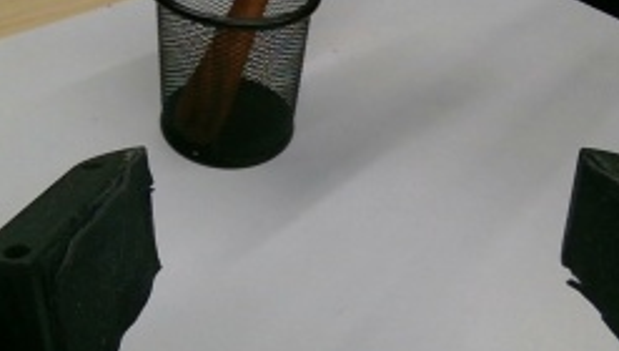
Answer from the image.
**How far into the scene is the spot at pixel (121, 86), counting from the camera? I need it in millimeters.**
363

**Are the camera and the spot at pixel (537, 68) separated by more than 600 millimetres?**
no

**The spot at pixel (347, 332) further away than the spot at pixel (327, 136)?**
no

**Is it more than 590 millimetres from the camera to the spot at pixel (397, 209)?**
no

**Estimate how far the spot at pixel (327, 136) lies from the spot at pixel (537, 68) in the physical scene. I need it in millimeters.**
213

